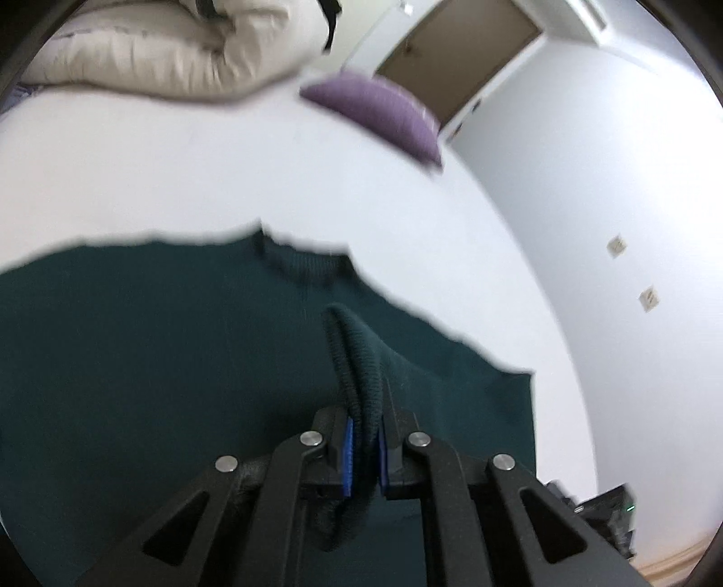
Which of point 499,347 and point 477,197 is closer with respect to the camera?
point 499,347

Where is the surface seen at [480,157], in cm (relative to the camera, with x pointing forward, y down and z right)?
(187.8, -127.7, 98.0)

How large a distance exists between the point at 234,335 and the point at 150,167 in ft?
0.744

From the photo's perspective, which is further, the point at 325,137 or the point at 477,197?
the point at 477,197

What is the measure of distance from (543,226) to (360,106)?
1341 millimetres

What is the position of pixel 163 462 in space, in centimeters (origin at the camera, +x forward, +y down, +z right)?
(10.6, 8.3, -10.9)

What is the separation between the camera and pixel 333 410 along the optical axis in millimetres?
93

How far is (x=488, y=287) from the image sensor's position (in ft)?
1.522

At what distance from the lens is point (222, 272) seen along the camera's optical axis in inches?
7.66

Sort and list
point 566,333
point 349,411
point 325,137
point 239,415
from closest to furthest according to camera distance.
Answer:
point 349,411
point 239,415
point 325,137
point 566,333

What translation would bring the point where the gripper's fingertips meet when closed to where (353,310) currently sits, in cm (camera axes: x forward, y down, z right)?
(12.1, -3.5, -0.8)

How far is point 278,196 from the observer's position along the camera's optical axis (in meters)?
0.289

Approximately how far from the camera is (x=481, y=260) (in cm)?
51.3

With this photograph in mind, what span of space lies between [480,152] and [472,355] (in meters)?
2.250

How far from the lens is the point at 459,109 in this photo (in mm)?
2054

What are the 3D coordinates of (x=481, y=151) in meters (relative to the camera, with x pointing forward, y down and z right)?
(1.863, -1.339, 1.002)

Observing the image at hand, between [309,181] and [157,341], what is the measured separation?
28.6 centimetres

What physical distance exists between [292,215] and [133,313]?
20.0 centimetres

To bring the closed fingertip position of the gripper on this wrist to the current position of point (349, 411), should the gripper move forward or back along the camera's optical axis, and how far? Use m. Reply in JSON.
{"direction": "back", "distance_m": 0.036}

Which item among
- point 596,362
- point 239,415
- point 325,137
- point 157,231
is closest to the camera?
point 239,415

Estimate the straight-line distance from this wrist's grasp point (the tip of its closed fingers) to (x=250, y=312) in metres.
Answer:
0.107

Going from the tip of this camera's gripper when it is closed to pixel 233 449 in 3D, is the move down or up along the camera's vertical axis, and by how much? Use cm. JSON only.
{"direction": "down", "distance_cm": 4.6}

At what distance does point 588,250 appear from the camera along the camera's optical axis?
105.9 centimetres

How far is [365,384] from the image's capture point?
3.95 inches

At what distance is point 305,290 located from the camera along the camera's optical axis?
0.234 m

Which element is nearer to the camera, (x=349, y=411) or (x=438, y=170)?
(x=349, y=411)

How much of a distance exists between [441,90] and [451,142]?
562 mm
